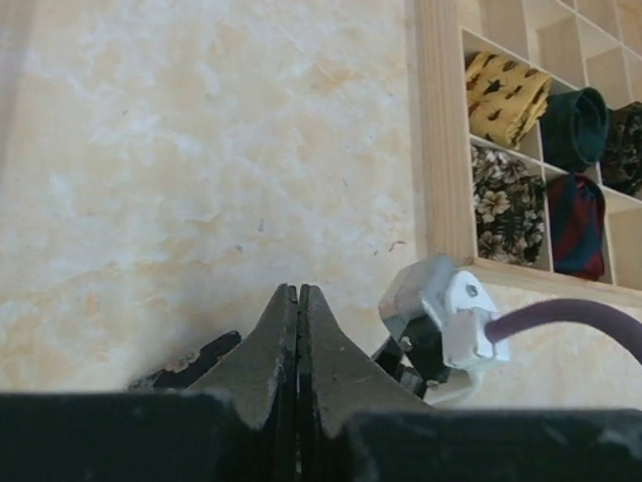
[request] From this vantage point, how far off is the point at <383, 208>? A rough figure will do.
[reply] About 46 centimetres
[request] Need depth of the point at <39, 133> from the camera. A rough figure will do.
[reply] About 31 centimetres
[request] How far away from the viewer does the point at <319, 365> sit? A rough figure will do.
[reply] About 9 centimetres
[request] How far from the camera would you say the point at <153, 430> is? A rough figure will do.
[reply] About 3 centimetres
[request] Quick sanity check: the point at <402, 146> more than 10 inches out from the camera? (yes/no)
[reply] Yes
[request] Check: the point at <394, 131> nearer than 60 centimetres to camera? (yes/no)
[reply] Yes
